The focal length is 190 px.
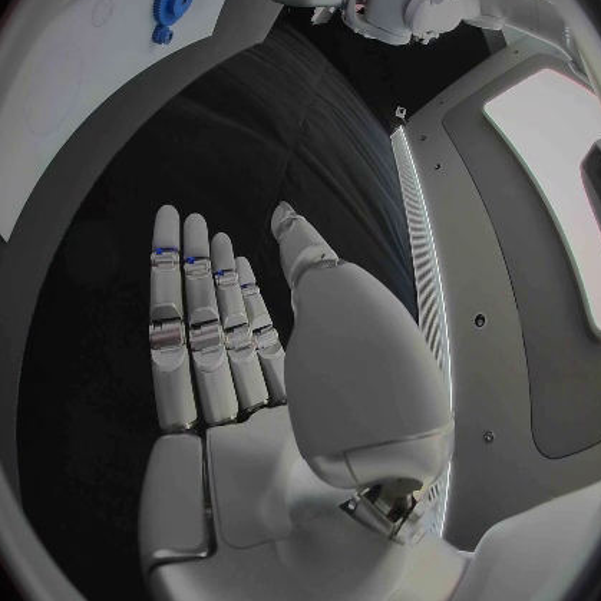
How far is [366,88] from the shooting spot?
1885mm

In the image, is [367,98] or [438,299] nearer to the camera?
[438,299]

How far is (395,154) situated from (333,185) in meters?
2.109

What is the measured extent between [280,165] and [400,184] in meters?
2.058

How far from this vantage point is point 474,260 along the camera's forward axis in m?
1.166

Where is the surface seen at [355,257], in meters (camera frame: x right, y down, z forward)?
(0.306, -0.192, 1.035)

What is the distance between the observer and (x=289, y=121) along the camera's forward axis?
87.3 cm

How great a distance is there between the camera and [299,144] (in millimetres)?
894

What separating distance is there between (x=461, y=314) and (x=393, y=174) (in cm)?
156.1

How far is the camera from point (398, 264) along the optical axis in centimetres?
146.4

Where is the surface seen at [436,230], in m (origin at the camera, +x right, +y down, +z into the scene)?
(1.341, -0.543, 1.549)

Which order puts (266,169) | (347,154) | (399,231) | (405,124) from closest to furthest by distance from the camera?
(266,169), (347,154), (399,231), (405,124)

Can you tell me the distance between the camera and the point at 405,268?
1574 millimetres

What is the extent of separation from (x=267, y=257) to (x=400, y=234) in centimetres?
153.5

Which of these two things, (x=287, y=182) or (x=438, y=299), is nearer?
(x=287, y=182)

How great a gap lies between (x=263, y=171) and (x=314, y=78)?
1213mm

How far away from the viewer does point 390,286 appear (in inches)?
50.55

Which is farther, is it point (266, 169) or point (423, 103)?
point (423, 103)

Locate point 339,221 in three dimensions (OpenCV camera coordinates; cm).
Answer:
(21.3, -34.7, 100.4)

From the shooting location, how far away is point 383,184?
1637 millimetres

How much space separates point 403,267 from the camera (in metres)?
1.558

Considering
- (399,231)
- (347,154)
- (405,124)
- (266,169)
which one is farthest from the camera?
(405,124)

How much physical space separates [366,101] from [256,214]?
2621mm
